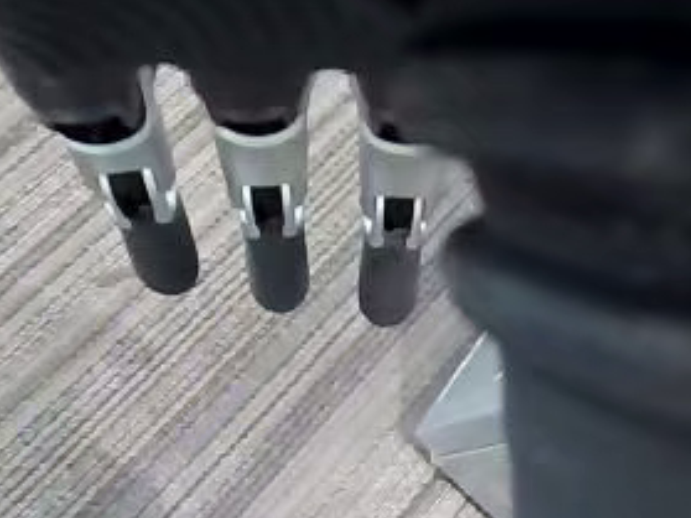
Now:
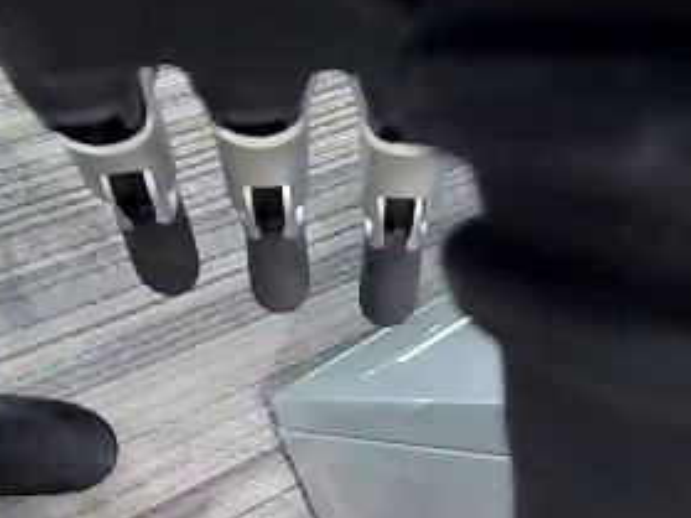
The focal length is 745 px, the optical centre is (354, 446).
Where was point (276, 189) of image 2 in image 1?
on the gripper
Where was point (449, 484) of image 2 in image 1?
hidden
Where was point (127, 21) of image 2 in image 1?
on the gripper
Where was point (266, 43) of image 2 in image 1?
on the gripper
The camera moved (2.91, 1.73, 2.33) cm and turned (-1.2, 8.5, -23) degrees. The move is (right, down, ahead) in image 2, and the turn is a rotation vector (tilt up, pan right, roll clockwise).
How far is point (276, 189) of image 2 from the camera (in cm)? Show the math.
Match in image 1: it moves with the camera, so can't triangulate
Depth by eye: about 13.7 cm
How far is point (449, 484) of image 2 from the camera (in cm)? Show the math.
Match in image 1: hidden, so can't triangulate
Depth by eye: about 38.7 cm
